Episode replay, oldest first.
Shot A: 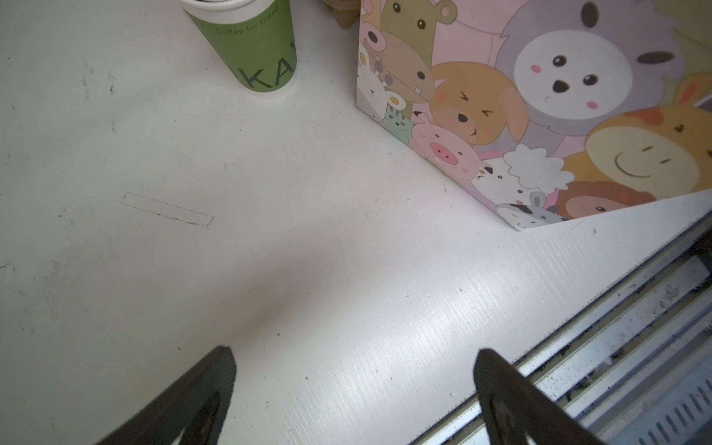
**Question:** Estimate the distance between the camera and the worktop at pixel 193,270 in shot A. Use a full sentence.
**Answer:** The worktop at pixel 193,270 in shot A appears at a camera distance of 0.235 m.

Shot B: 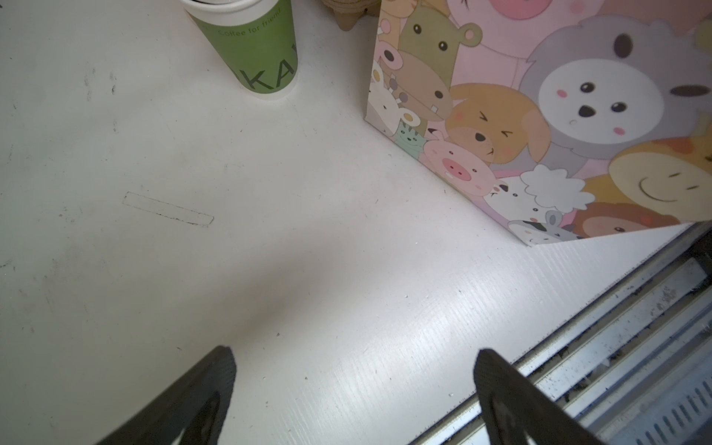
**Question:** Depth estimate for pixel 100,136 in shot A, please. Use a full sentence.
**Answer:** Seen from the camera, pixel 100,136 in shot A lies at a depth of 0.252 m.

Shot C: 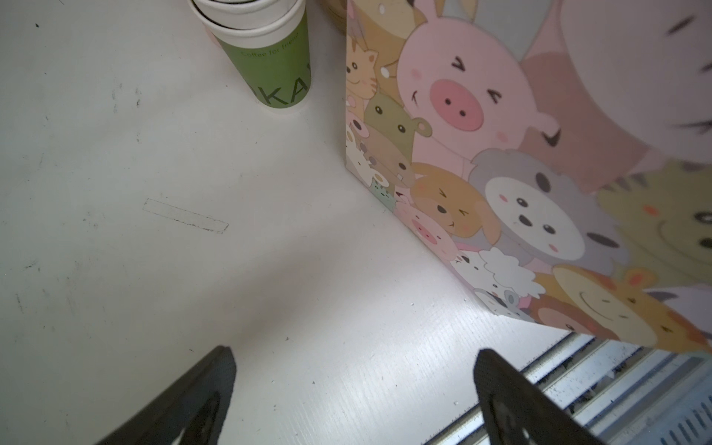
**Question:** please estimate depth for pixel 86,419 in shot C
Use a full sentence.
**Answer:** The estimated depth of pixel 86,419 in shot C from the camera is 0.220 m.

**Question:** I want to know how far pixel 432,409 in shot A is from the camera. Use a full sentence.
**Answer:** Measured from the camera, pixel 432,409 in shot A is 0.224 m away.

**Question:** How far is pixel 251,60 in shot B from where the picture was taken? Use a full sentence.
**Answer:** Pixel 251,60 in shot B appears at a camera distance of 0.206 m.

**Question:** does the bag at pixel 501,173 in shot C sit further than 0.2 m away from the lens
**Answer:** no

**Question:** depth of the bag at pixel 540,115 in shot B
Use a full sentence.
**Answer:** Seen from the camera, the bag at pixel 540,115 in shot B lies at a depth of 0.137 m.

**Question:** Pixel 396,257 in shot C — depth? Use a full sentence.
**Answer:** The estimated depth of pixel 396,257 in shot C from the camera is 0.254 m.

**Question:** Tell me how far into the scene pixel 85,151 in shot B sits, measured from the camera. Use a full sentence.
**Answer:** The estimated depth of pixel 85,151 in shot B from the camera is 0.250 m.

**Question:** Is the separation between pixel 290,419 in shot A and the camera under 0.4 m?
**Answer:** yes

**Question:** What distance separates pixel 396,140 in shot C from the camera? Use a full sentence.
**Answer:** Along the camera's viewing axis, pixel 396,140 in shot C is 0.156 m out.

